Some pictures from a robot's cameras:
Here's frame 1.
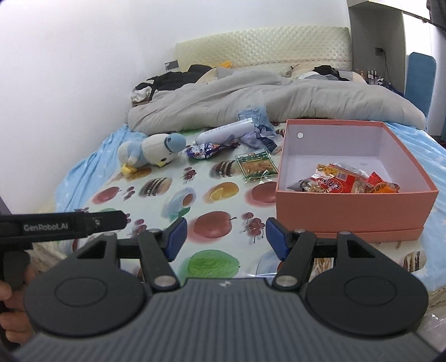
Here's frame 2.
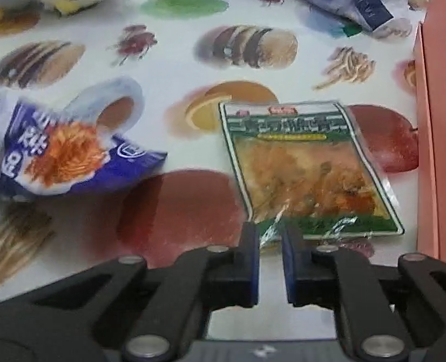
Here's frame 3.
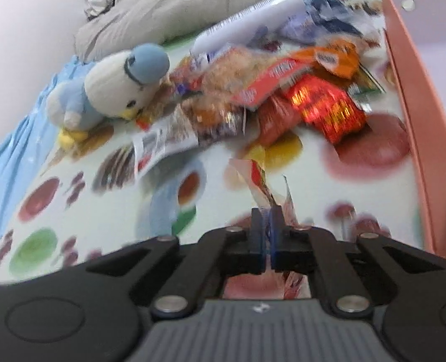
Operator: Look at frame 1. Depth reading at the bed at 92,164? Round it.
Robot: Somewhere near 82 cm.
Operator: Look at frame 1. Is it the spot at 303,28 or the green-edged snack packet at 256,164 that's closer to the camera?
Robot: The green-edged snack packet at 256,164, by the look of it.
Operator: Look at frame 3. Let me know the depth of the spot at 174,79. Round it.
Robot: Around 47 cm.
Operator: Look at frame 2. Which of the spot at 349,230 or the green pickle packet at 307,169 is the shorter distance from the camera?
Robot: The spot at 349,230, it seems.
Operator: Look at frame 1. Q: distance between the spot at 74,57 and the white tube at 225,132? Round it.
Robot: Approximately 149 cm.
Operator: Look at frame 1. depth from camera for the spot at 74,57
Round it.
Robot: Maybe 112 cm.
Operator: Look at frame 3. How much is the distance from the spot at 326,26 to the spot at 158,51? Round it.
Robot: Somewhere around 26 cm.
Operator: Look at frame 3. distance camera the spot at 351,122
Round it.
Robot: Its depth is about 30 cm.
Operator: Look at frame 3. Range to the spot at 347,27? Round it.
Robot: It's 38 cm away.
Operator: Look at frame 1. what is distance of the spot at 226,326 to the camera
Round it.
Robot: It's about 4 cm away.
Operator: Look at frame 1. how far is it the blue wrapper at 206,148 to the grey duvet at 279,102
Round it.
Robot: Close to 38 cm.
